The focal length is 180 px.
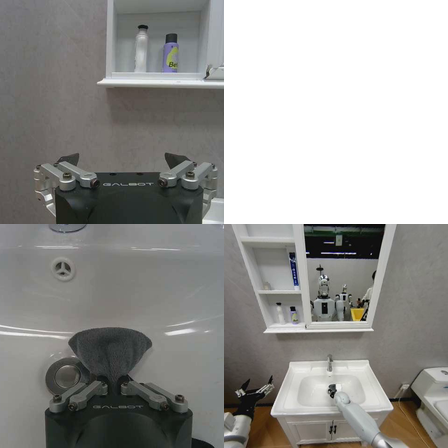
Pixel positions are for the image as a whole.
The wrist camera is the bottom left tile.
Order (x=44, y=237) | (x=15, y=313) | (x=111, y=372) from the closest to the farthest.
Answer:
(x=111, y=372)
(x=44, y=237)
(x=15, y=313)

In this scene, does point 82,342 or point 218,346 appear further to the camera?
point 218,346

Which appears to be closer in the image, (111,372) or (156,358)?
(111,372)

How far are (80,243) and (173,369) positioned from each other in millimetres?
190

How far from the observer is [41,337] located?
0.253 meters

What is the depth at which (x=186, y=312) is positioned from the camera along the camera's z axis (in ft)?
0.806

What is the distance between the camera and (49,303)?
235mm

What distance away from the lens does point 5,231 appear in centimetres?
20.9

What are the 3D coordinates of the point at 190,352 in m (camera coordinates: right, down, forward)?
(0.105, 0.022, 0.248)

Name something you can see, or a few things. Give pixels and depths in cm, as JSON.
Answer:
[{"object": "chrome drain", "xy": [65, 375], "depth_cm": 23.7}, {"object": "dark grey towel", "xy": [109, 349], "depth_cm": 18.4}]

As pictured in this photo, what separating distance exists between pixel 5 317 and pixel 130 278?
0.174 metres

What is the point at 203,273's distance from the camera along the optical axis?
21.3 cm

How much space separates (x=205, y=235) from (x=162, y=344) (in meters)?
0.141

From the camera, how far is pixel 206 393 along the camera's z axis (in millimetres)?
225

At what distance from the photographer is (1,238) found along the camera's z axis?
20.1cm

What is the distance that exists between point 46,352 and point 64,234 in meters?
0.153

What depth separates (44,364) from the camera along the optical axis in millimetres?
242

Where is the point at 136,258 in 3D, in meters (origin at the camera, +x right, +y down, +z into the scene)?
(0.028, -0.086, 0.204)
